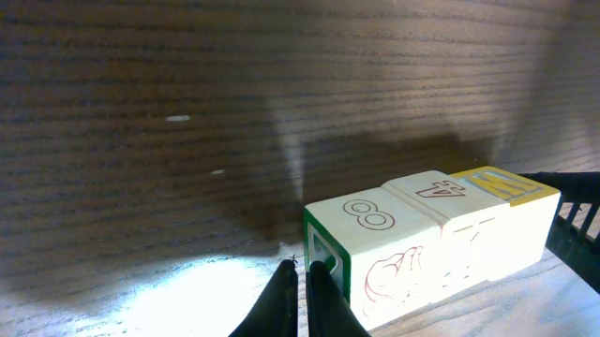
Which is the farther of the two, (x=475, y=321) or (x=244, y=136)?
(x=475, y=321)

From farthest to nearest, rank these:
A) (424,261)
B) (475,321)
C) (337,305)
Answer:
(475,321), (424,261), (337,305)

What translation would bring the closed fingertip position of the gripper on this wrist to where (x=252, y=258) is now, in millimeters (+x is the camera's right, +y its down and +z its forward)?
(-15, -4, 6)

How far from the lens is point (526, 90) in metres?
0.128

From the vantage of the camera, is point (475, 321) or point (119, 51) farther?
point (475, 321)

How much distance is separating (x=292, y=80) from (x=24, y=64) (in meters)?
0.060

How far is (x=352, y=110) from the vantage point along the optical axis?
9.8 cm

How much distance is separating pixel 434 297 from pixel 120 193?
0.096m

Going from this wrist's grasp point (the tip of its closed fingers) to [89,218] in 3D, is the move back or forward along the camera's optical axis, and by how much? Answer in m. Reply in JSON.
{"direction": "back", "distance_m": 0.018}

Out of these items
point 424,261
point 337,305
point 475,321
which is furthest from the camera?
point 475,321

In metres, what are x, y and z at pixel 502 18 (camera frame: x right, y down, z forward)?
(0.073, -0.055, 0.110)

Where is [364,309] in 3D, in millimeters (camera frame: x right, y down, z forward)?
(17, 38, 82)

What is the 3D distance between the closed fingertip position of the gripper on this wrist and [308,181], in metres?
0.030

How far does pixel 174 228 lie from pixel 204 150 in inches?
0.98

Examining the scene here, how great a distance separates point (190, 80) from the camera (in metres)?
0.076

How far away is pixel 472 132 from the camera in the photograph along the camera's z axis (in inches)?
4.87

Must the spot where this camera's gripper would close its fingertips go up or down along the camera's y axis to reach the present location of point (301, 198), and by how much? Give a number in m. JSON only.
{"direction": "up", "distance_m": 0.024}

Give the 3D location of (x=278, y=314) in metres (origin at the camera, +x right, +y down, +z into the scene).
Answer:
(-0.005, 0.030, 0.062)

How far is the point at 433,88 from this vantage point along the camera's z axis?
108 millimetres

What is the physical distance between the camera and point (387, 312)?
0.086 m

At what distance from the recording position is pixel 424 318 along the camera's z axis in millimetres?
155

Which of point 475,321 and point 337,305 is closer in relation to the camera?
point 337,305

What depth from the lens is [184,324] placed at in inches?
3.90

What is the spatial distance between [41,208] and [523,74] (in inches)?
6.68

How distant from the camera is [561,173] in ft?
0.382

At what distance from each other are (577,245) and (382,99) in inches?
3.66

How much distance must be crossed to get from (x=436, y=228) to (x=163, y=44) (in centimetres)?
8.5
